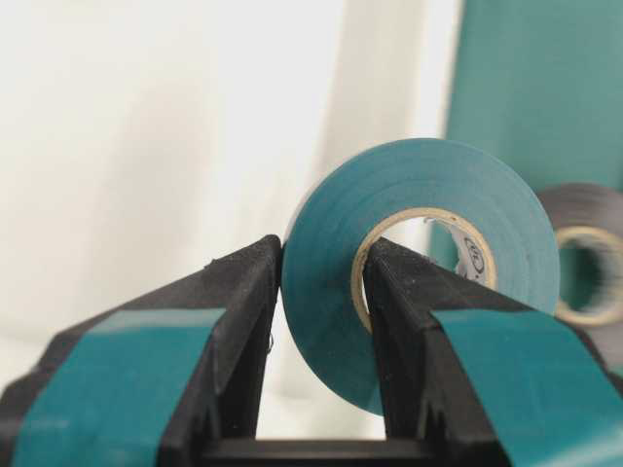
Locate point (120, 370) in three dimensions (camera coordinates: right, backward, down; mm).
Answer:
(-23, -80, 18)

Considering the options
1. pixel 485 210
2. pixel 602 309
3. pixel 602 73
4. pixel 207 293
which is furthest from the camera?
pixel 602 73

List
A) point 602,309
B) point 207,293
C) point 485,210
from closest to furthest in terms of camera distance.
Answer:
point 207,293 → point 485,210 → point 602,309

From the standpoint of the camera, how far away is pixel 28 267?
0.802 feet

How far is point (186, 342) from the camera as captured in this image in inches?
3.40

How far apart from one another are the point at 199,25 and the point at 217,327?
0.194m

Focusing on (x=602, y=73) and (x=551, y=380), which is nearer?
(x=551, y=380)

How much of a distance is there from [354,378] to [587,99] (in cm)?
18.4

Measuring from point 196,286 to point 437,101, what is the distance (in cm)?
16.7

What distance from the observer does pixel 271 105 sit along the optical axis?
0.251 meters

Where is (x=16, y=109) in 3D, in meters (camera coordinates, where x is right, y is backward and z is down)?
(-0.116, -0.251, -0.049)

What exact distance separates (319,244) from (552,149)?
0.159 m

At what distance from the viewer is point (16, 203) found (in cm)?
24.7

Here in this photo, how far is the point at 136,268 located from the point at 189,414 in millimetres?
180

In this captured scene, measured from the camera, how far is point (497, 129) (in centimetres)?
25.7

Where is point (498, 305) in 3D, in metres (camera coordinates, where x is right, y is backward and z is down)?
(0.032, -0.100, 0.012)

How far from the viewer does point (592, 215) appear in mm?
236

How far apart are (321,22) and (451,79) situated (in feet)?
0.193

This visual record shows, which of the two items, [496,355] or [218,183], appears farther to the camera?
[218,183]

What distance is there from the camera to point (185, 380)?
7.7cm

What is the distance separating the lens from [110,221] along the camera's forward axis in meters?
0.247

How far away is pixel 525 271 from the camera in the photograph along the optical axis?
0.454 ft

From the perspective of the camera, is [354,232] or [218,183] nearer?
[354,232]
